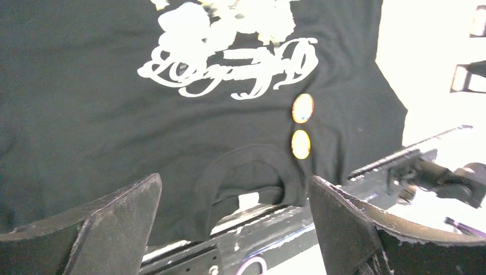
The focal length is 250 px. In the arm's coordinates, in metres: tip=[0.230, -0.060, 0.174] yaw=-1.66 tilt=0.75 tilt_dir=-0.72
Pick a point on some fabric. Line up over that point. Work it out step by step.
Fabric: pixel (152, 86)
Spot straight below the gripper: (172, 128)
Offset right in the image ≈ -0.019 m
Offset up in the image ≈ 0.048 m
Image right, in the arm's axes = (cos(yaw), sin(yaw)) = (cos(-1.66), sin(-1.66)) = (-0.089, -0.996)
Image up, in the arm's axes = (-sin(yaw), cos(yaw)) = (0.996, -0.089)
Move = offset right * image right + offset up * image up = -0.019 * (-0.089, -0.996) + 0.048 * (0.996, -0.089) = (0.049, 0.015) m
Target = tip + move = (0.230, -0.060) + (0.049, 0.015) = (0.279, -0.045) m
Length of the move = sqrt(0.049^2 + 0.015^2) = 0.051 m
Lined up to begin with (within 0.02 m)? 0.051 >= 0.02, so no
